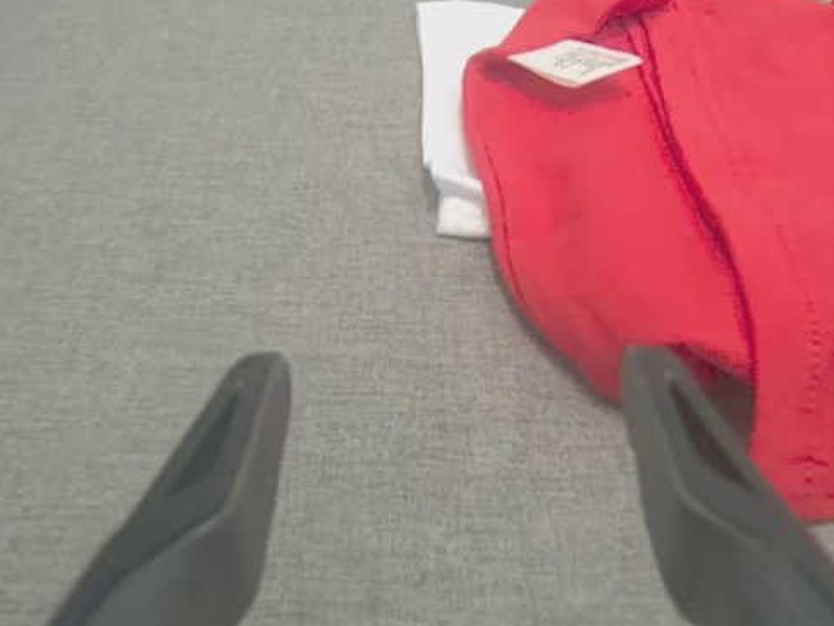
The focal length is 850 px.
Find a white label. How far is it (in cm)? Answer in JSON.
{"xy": [575, 64], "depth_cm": 25.0}
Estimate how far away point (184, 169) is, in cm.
23.6
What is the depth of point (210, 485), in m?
0.08
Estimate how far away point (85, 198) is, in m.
0.23
